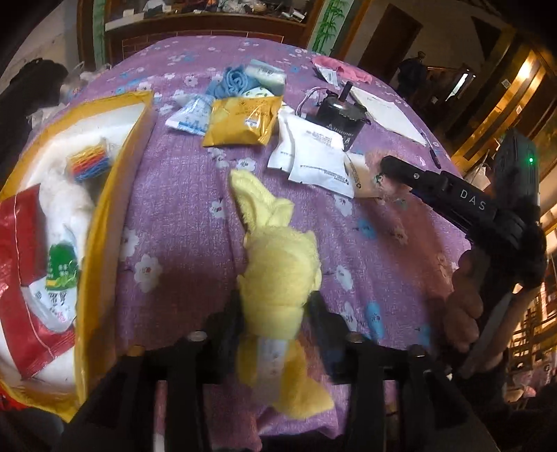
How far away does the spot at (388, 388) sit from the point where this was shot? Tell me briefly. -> The estimated depth of the spot at (388, 388) from the camera is 121 mm.
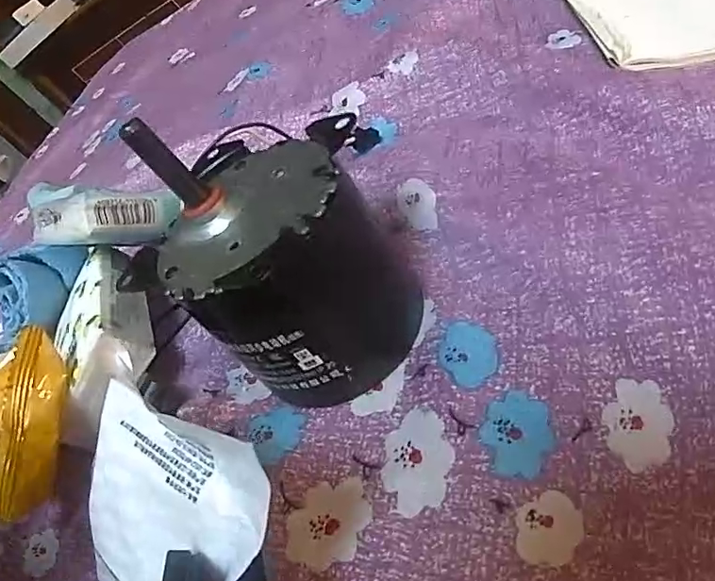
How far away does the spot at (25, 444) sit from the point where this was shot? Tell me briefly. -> The estimated depth of the spot at (25, 444) from the camera is 165 mm.
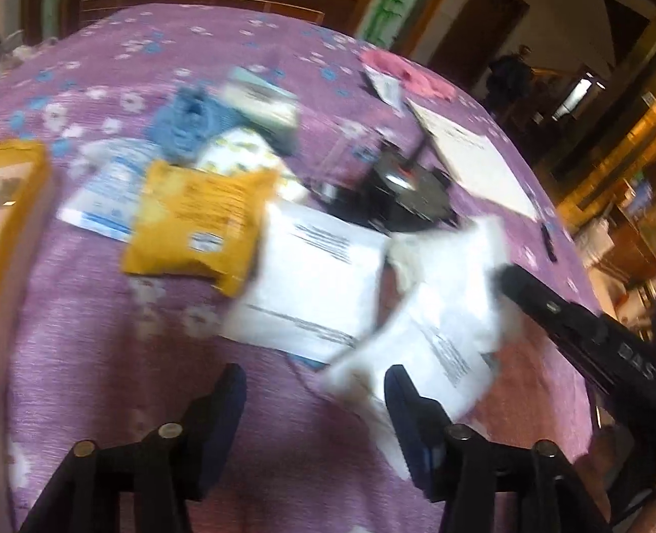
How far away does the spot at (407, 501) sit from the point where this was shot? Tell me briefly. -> The estimated depth of the spot at (407, 501) from the camera is 123 mm.
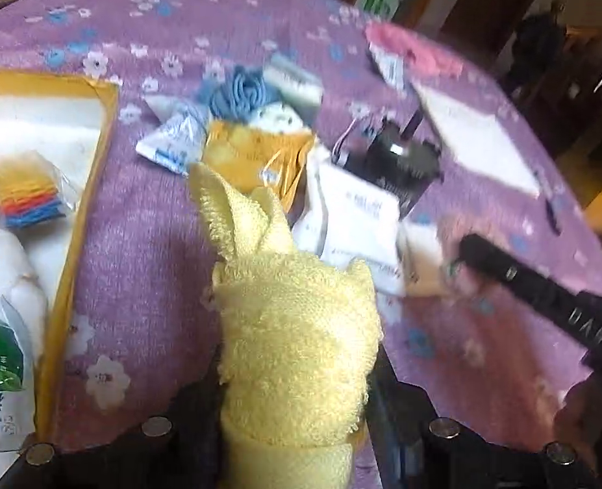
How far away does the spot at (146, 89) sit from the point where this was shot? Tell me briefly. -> The estimated depth of the spot at (146, 89) from the camera is 327 mm.
